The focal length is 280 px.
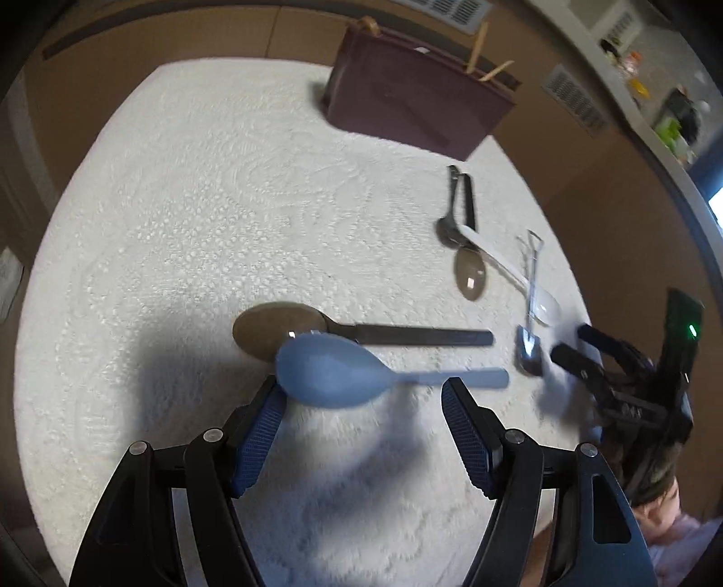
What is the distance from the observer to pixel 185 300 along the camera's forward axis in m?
0.12

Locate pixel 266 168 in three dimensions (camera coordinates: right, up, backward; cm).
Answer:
(-7.1, 10.1, -17.9)

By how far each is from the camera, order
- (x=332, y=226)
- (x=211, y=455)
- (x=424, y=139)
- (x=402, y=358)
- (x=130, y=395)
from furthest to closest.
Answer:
1. (x=424, y=139)
2. (x=332, y=226)
3. (x=402, y=358)
4. (x=130, y=395)
5. (x=211, y=455)

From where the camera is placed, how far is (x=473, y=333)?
0.18 metres

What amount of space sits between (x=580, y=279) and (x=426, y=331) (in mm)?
776

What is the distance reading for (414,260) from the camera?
0.629 feet

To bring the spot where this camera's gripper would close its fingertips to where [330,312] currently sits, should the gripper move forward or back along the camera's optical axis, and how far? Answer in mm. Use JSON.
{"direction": "forward", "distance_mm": 22}

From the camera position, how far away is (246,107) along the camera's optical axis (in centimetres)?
20.2

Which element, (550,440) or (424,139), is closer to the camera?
(550,440)

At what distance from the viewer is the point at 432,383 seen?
158 mm

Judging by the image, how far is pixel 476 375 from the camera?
0.559 ft

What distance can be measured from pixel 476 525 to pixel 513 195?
36.4cm

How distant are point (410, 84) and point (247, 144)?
15.1cm

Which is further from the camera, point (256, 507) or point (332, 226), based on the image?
point (332, 226)

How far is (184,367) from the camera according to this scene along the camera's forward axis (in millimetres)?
113

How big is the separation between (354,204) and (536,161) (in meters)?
0.65

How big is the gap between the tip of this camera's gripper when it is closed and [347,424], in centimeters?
2.6

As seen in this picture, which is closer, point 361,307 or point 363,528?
point 363,528

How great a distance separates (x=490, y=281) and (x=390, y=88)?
0.19m

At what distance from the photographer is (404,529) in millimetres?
115

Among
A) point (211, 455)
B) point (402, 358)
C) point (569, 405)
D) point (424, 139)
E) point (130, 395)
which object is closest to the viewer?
point (211, 455)

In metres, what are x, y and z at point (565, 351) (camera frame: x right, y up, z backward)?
(0.164, -0.037, -0.179)

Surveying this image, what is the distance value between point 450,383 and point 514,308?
14.7 cm

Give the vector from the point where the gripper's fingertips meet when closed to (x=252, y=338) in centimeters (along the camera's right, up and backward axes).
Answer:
(-5.4, 1.8, 0.0)

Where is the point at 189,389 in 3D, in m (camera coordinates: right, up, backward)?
(-0.082, -0.040, -0.110)

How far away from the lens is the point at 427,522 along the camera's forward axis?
120 mm

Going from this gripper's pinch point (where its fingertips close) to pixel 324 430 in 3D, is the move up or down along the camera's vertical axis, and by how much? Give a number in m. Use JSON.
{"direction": "down", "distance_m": 0.027}
